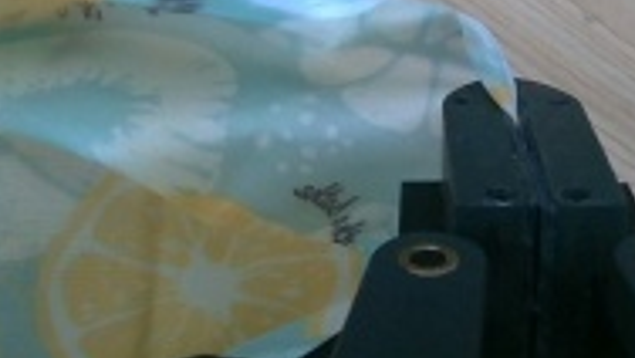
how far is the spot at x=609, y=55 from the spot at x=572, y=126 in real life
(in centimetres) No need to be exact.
My estimate is 9 centimetres.
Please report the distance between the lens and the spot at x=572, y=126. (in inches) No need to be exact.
4 inches.
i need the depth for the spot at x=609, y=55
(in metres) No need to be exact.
That's 0.17 metres.
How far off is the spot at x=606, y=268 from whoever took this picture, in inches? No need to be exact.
That's 3 inches.
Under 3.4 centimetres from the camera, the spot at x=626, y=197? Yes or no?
no
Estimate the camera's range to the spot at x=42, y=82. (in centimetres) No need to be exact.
Maybe 15 centimetres.
